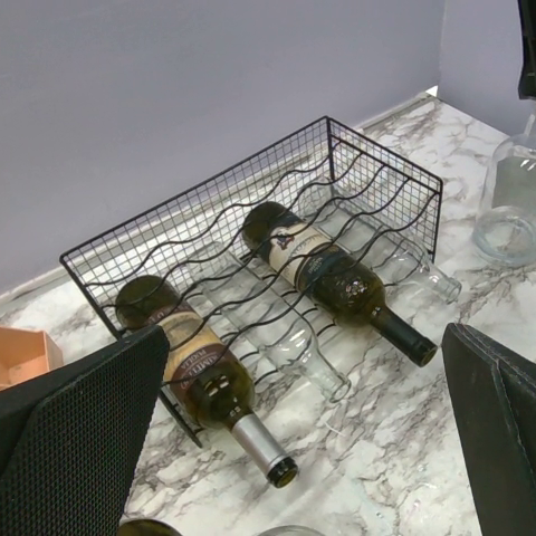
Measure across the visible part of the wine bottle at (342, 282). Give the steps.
Actual size ≈ 6.7 cm
Edges: (322, 308), (359, 263)
Apparent size = √((359 − 322)² + (308 − 263)²) = 58 px
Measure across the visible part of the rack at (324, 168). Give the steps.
Actual size ≈ 57.2 cm
Edges: (65, 267), (432, 174)
Apparent size = √((432 − 65)² + (267 − 174)²) = 379 px
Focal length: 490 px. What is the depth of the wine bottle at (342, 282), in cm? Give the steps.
Distance = focal length × actual size / apparent size = 490 × 6.7 / 58 = 56.6 cm
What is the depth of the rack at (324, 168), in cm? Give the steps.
Distance = focal length × actual size / apparent size = 490 × 57.2 / 379 = 74.0 cm
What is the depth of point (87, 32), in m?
0.542
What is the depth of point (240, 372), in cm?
48.9
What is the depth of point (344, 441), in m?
0.498
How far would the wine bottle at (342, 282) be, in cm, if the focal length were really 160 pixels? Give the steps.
Distance = focal length × actual size / apparent size = 160 × 6.7 / 58 = 18.5 cm
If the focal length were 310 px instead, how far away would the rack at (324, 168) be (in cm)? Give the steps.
Distance = focal length × actual size / apparent size = 310 × 57.2 / 379 = 46.8 cm
